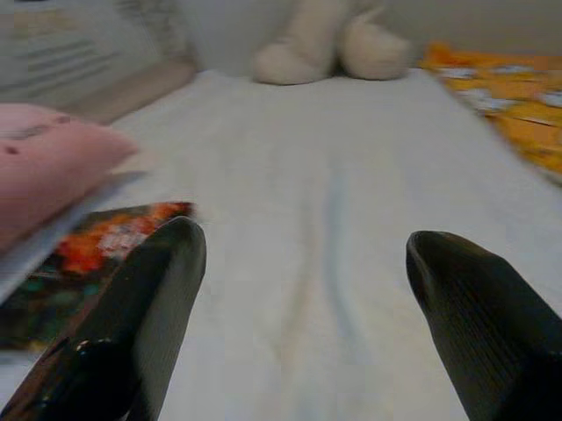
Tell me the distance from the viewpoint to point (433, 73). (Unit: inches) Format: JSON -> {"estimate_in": 38.6}
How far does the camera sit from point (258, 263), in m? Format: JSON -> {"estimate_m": 0.353}
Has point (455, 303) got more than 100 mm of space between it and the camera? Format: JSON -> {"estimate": false}
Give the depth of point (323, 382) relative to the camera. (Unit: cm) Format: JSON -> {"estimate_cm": 24.4}
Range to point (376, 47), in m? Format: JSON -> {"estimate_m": 0.963}
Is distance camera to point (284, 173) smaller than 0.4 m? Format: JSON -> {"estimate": false}
